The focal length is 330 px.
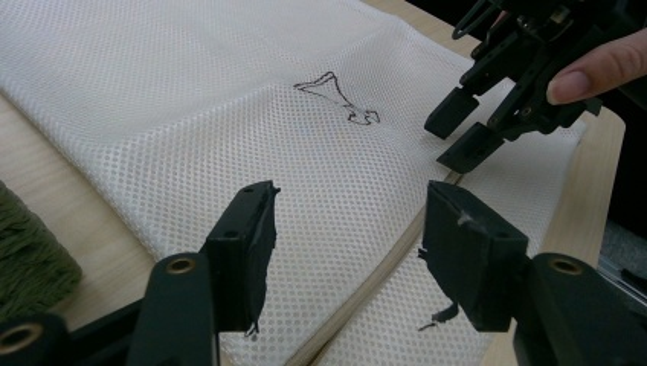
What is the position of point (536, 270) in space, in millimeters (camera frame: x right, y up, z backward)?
(42, -17, -64)

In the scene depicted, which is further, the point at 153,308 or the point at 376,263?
the point at 376,263

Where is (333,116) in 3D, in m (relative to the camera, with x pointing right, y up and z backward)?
(0.008, 0.054, -0.270)

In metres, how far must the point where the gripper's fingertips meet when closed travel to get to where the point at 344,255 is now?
0.093

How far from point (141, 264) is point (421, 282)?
16.1cm

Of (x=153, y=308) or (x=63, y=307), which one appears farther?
(x=63, y=307)

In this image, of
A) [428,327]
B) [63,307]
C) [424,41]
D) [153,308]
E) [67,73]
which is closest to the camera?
[153,308]

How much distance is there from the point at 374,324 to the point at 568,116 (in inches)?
6.57

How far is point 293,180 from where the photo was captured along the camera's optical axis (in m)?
0.227

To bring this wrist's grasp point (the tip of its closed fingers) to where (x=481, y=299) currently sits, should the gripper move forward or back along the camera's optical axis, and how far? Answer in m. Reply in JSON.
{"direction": "back", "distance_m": 0.040}

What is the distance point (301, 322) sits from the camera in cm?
16.6

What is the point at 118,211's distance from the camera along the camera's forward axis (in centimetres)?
18.6

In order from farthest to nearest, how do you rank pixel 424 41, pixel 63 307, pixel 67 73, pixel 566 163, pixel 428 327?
pixel 424 41 → pixel 566 163 → pixel 67 73 → pixel 428 327 → pixel 63 307

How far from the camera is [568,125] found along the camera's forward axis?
20.0 cm

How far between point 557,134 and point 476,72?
0.520 ft

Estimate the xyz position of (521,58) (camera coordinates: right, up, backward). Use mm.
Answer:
(134, 84, -222)

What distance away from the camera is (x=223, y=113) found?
237 millimetres

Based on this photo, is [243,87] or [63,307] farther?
[243,87]

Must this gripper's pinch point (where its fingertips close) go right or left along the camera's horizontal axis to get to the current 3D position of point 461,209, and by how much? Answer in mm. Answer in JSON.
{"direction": "right", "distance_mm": 25}

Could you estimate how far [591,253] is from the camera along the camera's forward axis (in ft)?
0.828

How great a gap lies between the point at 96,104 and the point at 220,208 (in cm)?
12.5

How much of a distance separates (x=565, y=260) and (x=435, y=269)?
0.109 feet

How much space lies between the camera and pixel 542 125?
0.198m

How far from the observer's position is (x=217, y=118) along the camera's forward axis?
0.233 meters

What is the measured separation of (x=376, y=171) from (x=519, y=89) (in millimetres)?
105

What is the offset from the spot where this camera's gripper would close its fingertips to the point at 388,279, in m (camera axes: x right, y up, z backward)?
(0.029, -0.051, -0.086)

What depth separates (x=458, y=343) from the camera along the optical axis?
0.181 metres
